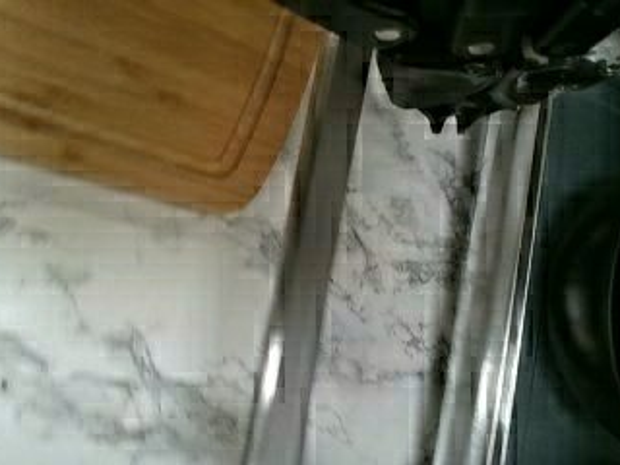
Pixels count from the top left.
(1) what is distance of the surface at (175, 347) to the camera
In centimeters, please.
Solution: Close to 28.7 cm.
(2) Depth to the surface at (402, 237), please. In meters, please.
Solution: The camera is 0.342 m from the surface at (402, 237).
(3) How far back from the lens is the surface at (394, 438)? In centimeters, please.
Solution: The camera is 33.3 cm from the surface at (394, 438).
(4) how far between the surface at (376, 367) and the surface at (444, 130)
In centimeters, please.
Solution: Around 14.7 cm.
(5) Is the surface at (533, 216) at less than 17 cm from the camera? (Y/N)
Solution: N.
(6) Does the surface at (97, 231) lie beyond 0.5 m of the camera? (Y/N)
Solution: N.
